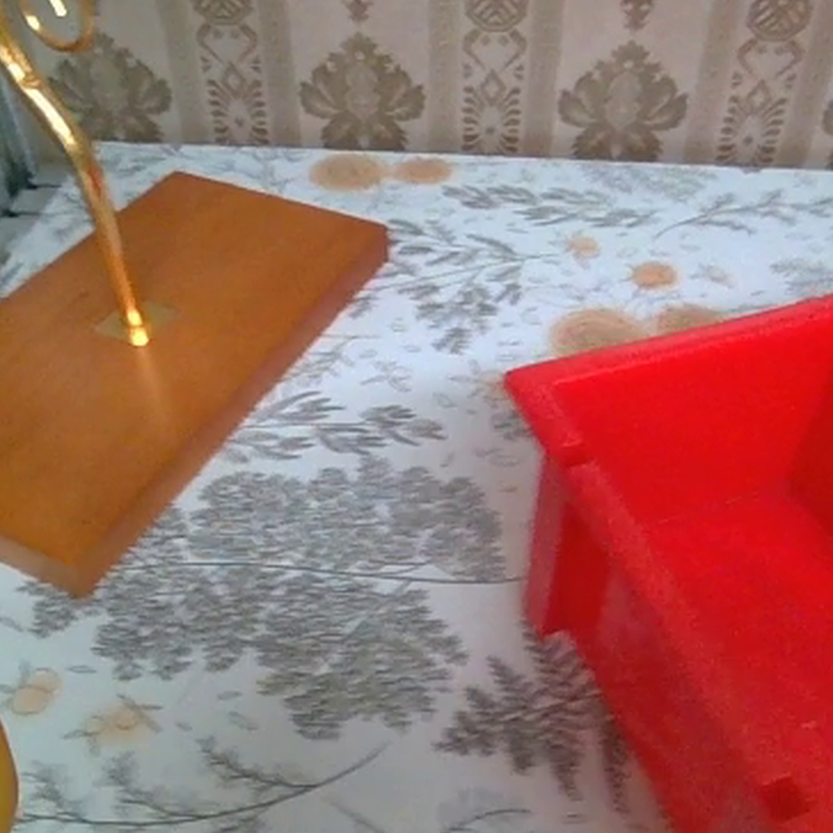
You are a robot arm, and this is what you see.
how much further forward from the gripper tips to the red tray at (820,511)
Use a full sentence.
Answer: The approach-axis offset between the TCP and the red tray at (820,511) is 189 mm.
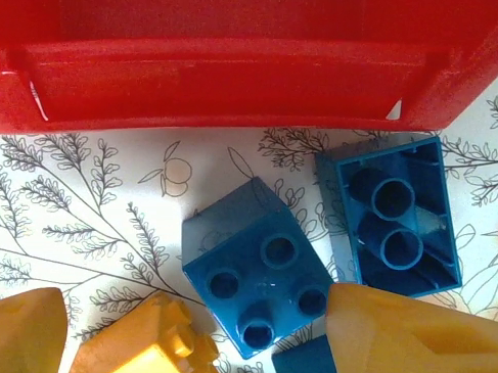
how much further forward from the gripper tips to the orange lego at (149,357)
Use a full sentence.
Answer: The approach-axis offset between the TCP and the orange lego at (149,357) is 8 mm.
